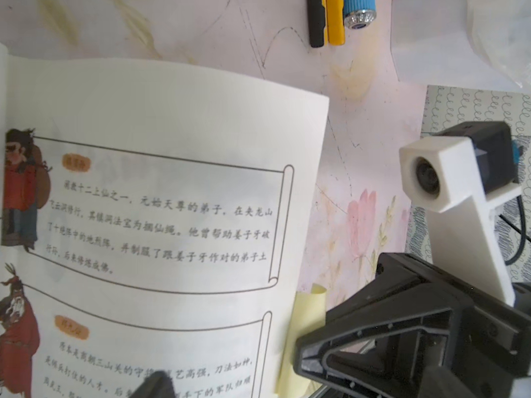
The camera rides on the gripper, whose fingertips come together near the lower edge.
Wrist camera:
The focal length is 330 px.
- What lateral offset do the fingertips have to make up to be aligned with the pale yellow sticky note? Tell me briefly.
- Approximately 0.4 cm to the left.
- how far ahead of the gripper tips is the pale yellow sticky note along its axis
Tell me briefly.
- About 4.7 cm along the axis.
